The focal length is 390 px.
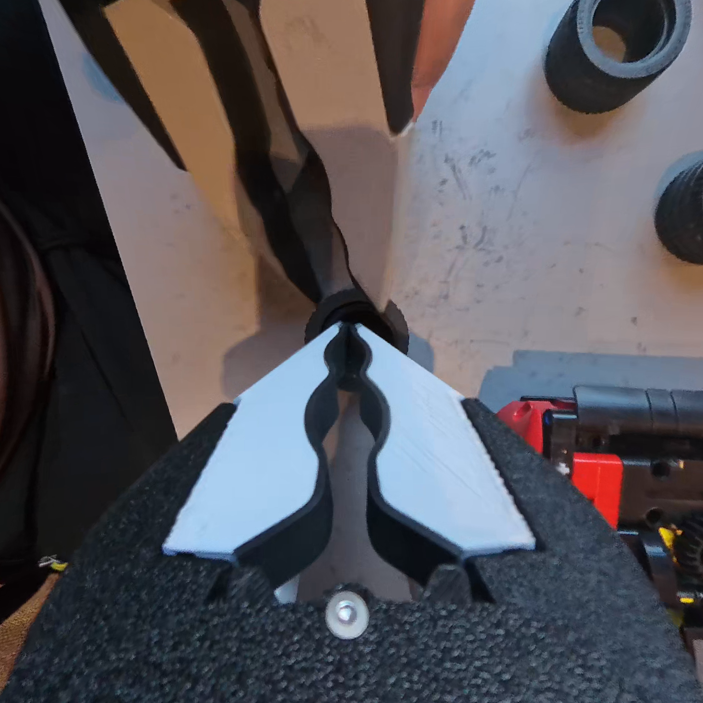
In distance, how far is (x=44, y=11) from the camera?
16.9 centimetres

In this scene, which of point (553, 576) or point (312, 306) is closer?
point (553, 576)

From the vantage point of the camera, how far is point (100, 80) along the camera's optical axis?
17.1 centimetres

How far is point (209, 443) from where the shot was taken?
0.083 metres

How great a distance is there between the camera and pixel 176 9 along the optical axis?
3.83 inches

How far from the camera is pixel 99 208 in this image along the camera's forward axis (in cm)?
31.6

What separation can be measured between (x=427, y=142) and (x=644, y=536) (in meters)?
0.171

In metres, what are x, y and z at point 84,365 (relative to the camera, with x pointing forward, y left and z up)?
(0.278, 0.194, -0.011)

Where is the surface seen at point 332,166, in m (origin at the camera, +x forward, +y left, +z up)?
(0.107, 0.005, 0.050)

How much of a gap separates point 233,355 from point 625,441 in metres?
0.157

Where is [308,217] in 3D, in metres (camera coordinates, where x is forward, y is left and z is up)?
(0.171, 0.019, 0.058)

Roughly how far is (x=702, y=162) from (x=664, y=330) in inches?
2.62

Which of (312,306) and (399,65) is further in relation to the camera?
(312,306)

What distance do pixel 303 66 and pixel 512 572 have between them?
0.113m

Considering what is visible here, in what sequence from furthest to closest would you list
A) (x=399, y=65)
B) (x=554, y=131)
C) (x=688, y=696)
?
1. (x=554, y=131)
2. (x=399, y=65)
3. (x=688, y=696)

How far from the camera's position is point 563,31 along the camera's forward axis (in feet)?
0.500

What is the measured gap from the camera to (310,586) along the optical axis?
0.178m

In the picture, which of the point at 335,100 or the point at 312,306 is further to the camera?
the point at 312,306

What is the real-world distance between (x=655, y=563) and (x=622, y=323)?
0.318 ft

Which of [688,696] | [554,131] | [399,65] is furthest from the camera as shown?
[554,131]

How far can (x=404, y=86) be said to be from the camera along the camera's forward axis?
0.296ft

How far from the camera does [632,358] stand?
172 mm

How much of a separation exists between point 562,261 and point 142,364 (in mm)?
276
